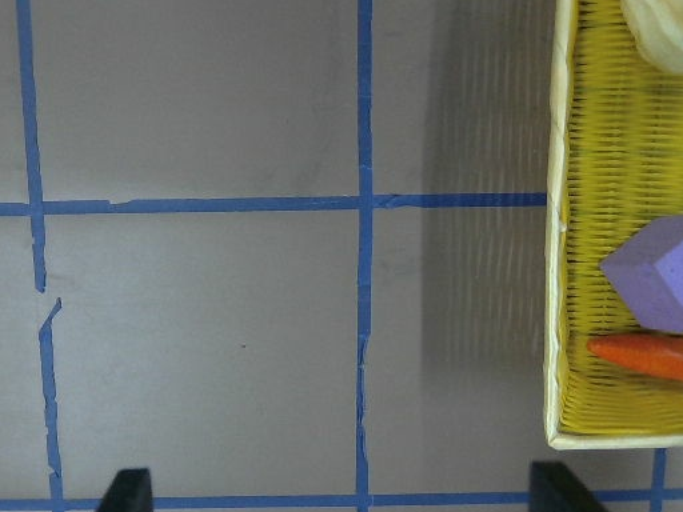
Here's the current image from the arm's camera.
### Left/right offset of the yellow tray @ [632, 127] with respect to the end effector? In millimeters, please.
231 millimeters to the right

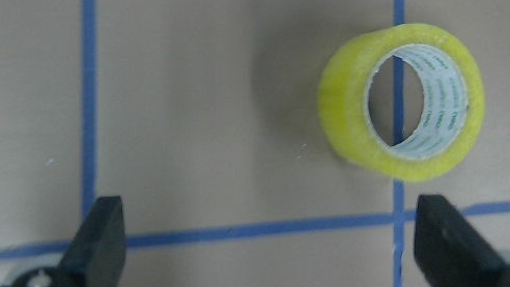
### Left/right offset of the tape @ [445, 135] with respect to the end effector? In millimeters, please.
142 millimeters to the right

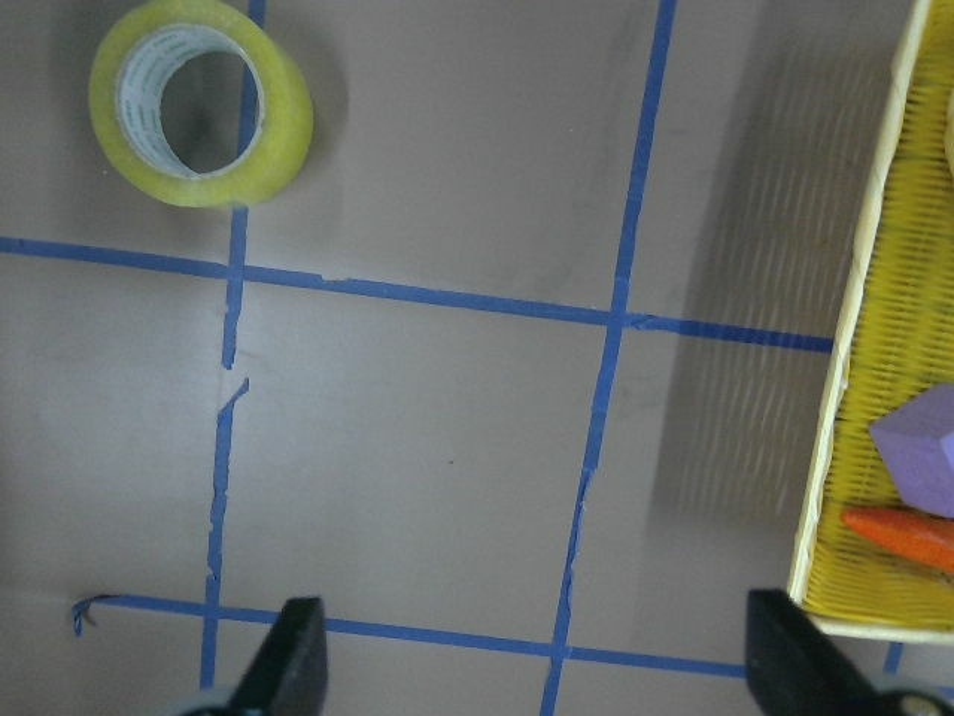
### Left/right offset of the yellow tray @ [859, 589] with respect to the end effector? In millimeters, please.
220 millimeters to the right

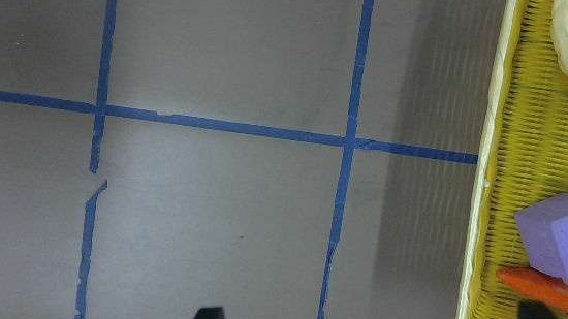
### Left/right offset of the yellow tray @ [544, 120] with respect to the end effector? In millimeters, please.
193 millimeters to the right

